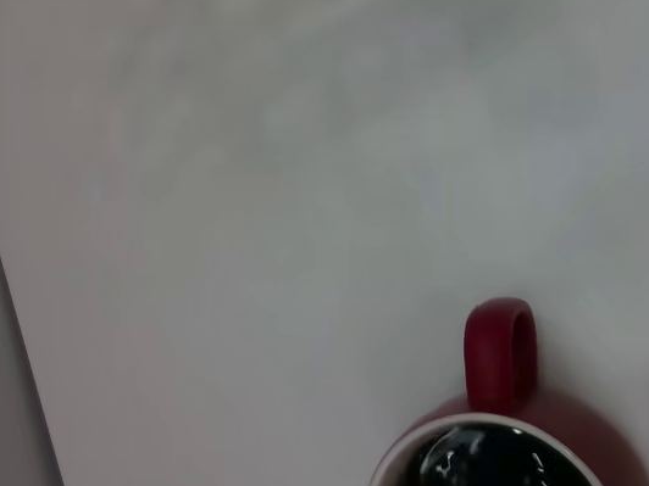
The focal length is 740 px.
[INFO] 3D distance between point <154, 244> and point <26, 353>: 11 centimeters
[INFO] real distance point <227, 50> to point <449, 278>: 18 centimeters
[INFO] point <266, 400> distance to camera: 36 centimeters
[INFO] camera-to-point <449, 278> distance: 33 centimeters
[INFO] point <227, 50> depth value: 40 centimeters
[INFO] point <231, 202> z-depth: 39 centimeters
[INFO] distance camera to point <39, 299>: 43 centimeters
